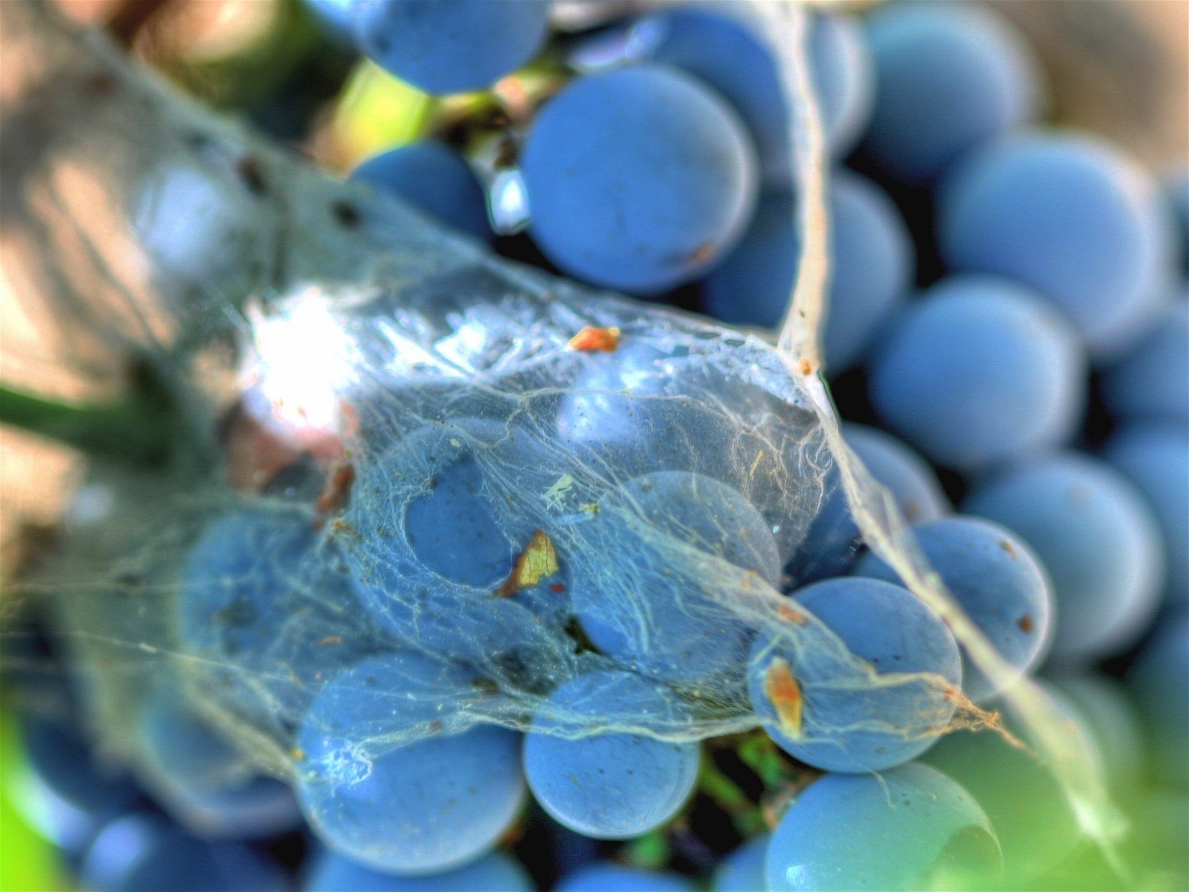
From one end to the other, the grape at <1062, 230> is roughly 1.4 cm.
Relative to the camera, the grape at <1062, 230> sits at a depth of 7.9 cm.
